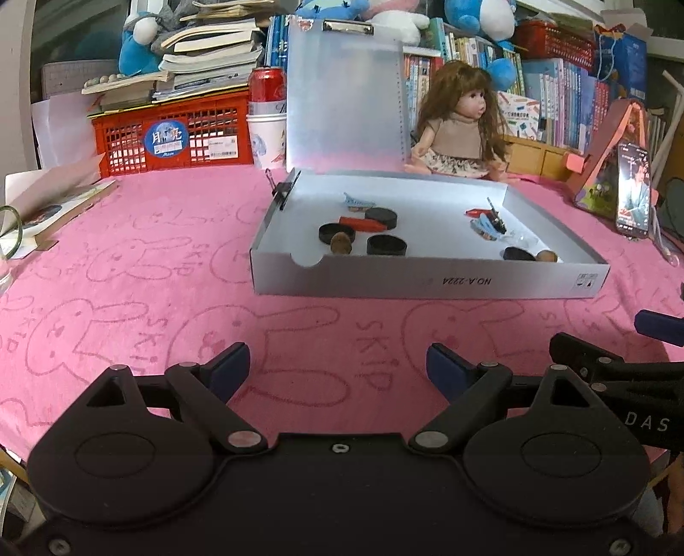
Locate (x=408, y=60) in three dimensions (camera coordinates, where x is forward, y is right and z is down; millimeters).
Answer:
(522, 135, -413)

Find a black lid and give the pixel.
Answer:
(518, 253)

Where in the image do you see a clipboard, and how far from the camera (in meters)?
(344, 94), 0.513 meters

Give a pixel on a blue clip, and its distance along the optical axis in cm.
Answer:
[357, 203], 35.3 cm

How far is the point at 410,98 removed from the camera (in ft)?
1.776

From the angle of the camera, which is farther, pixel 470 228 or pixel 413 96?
pixel 413 96

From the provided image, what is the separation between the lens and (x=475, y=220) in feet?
1.151

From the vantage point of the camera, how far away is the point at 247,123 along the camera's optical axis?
499 mm

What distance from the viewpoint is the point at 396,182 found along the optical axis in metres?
0.396

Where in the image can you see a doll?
[460, 124]

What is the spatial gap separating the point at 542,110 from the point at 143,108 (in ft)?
2.813

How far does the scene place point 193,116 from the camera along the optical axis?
520 millimetres

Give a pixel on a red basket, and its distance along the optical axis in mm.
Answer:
(175, 133), 534 mm

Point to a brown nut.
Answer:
(547, 257)

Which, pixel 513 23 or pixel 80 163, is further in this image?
pixel 513 23

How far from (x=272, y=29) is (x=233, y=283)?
1.696 ft

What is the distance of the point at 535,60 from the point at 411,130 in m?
0.428

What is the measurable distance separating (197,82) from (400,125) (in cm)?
38.7

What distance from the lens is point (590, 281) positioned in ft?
0.695

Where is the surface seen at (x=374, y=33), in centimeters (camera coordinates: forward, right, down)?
(49.0, 6.6, -45.4)

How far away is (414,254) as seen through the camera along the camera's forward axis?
27.4 centimetres

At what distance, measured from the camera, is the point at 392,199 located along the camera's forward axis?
38.5 cm
